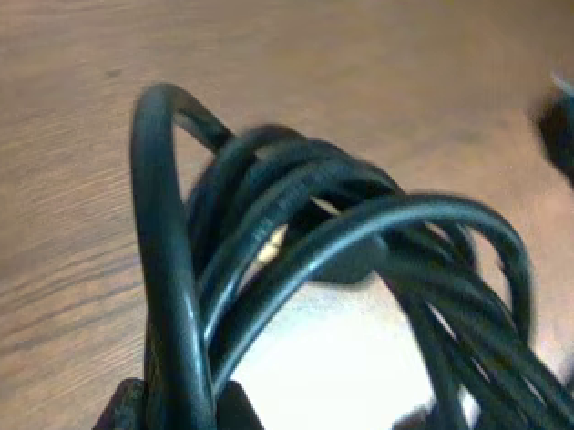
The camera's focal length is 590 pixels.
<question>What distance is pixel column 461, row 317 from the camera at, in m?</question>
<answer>0.13 m.</answer>
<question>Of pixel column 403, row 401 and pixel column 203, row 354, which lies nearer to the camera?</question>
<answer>It looks like pixel column 203, row 354 is nearer.</answer>
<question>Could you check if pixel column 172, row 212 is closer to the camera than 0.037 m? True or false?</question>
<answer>false</answer>
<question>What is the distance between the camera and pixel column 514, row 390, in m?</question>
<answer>Somewhere near 0.14 m.</answer>
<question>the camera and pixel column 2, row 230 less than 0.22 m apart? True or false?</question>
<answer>false</answer>
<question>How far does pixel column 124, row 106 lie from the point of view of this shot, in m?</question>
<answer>0.33 m or so.</answer>
